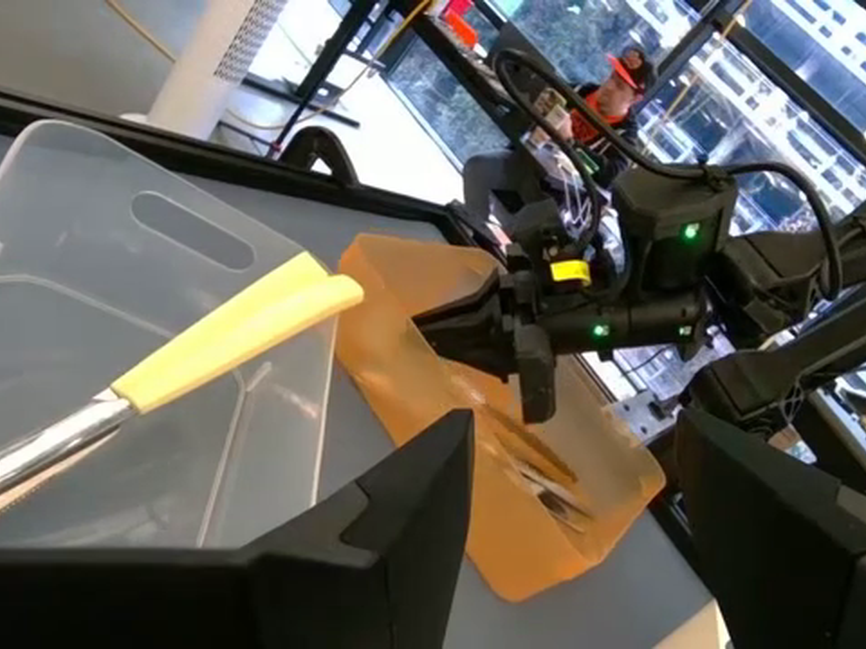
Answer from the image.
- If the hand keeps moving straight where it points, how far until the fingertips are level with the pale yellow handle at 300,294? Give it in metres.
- Counting only the direction the gripper points, the pale yellow handle at 300,294 is ahead of the jaw tips by 0.148 m.
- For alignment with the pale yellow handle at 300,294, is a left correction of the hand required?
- yes
